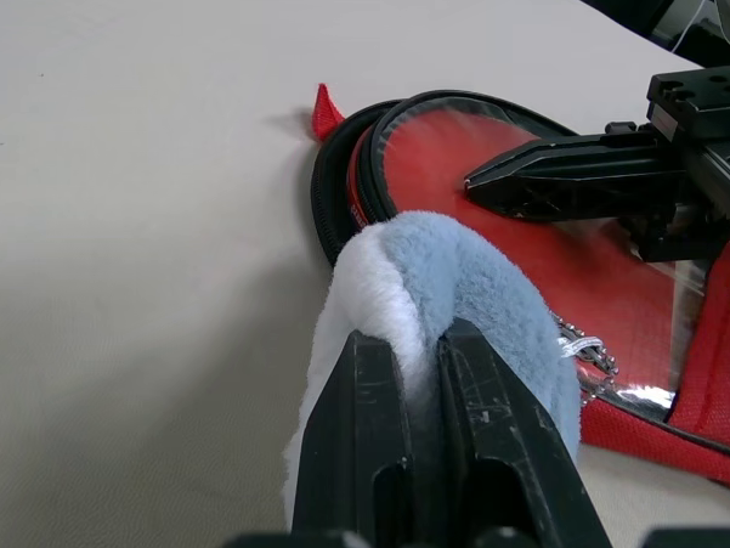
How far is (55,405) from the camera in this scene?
10.9cm

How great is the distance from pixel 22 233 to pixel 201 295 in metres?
0.053

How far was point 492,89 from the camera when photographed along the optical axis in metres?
0.307

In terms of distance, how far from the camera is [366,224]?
162 millimetres

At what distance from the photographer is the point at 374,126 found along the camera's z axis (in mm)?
189

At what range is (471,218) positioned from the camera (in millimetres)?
183

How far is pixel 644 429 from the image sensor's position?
149mm

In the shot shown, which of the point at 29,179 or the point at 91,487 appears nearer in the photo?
the point at 91,487

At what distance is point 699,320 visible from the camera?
19.3 cm

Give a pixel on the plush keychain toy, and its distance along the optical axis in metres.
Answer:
(453, 289), 0.099 metres

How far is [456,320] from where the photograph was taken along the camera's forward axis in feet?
0.308

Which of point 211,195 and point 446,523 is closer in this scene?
point 446,523

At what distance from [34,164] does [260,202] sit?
0.239 ft

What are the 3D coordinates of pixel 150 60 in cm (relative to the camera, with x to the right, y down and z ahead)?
(-9.4, -9.4, 20.6)

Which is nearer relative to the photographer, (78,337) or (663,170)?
(78,337)

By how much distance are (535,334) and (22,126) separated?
0.175 metres

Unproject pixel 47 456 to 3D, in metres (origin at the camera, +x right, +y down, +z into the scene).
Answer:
(-0.070, 0.041, 0.103)

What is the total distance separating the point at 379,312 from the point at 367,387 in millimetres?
17
